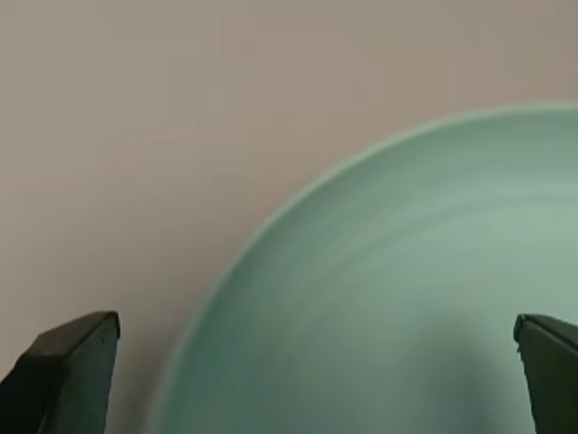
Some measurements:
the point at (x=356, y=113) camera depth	19.5 cm
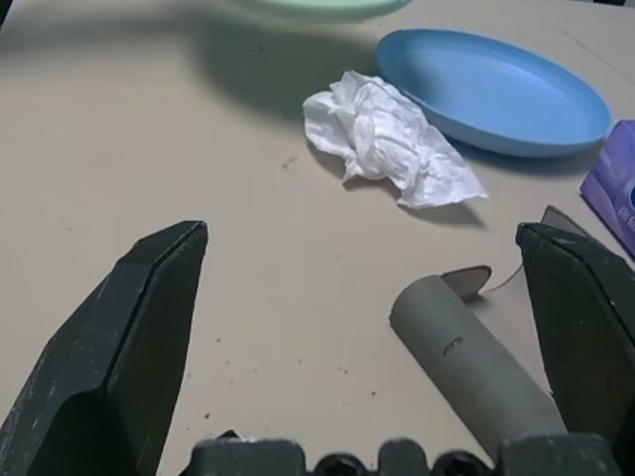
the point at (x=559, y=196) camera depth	38.9 cm
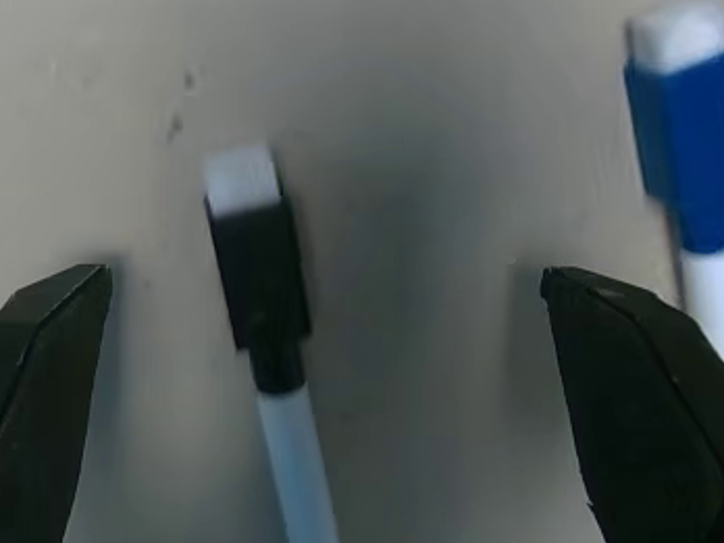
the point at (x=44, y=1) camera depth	10.4 cm
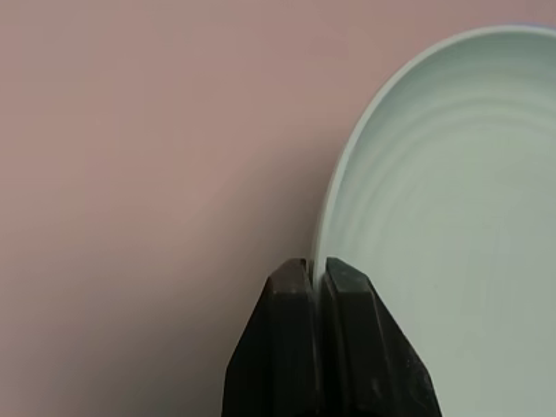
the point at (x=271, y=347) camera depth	8.5 cm
